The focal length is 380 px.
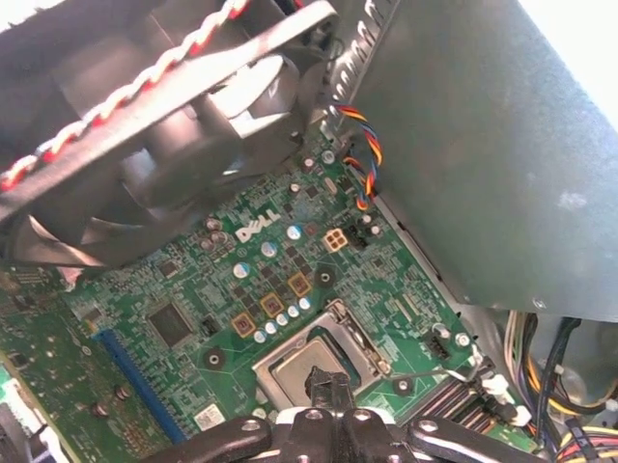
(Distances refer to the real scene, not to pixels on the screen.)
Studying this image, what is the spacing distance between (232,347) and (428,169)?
0.14 metres

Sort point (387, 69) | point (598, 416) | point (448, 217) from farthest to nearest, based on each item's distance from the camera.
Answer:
point (598, 416) → point (448, 217) → point (387, 69)

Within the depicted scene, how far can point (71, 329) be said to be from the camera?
0.18m

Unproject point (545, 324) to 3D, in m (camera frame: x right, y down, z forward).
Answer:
(0.152, 0.057, 0.244)

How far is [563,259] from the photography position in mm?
132

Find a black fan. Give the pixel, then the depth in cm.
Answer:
(145, 175), 10.5 cm

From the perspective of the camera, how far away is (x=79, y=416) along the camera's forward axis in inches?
5.64

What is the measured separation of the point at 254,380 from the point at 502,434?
0.14m

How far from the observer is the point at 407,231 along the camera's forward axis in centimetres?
23.7

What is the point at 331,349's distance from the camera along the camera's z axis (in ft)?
0.69

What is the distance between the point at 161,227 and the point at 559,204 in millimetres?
144

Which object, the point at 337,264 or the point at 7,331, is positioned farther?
the point at 337,264

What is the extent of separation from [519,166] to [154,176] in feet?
0.37

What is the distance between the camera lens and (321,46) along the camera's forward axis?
0.09m

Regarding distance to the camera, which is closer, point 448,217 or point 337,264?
point 448,217

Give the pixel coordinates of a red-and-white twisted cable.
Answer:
(126,93)

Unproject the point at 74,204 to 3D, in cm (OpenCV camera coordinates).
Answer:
(-6.6, -0.9, 10.6)

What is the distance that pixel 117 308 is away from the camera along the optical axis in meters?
0.21

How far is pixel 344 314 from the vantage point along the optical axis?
8.57 inches
